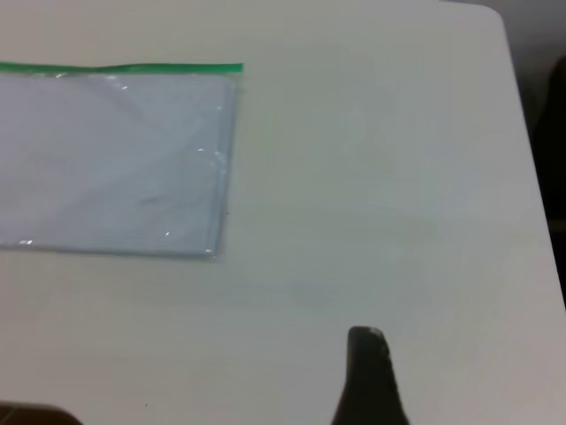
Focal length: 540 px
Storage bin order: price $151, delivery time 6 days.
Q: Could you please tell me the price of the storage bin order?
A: The price of the storage bin order is $151.
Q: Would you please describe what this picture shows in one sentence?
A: A clear plastic bag with a green strip along its top edge lies flat on a pale, whitish tabletop, with dark gripper parts visible at the bottom of the view.
Q: Depth estimate for the spot at 471,297, please. No need to be exact.
A: Approximately 48 centimetres
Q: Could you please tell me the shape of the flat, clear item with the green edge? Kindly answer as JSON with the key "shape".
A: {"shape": "rectangular"}
